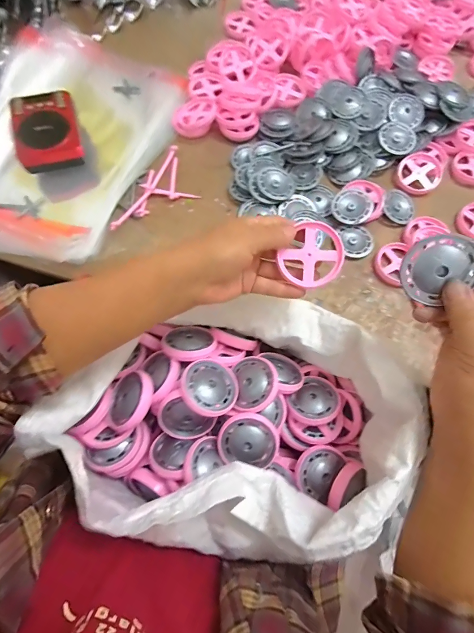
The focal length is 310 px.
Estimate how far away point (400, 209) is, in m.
0.473
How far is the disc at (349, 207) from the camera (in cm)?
45.7
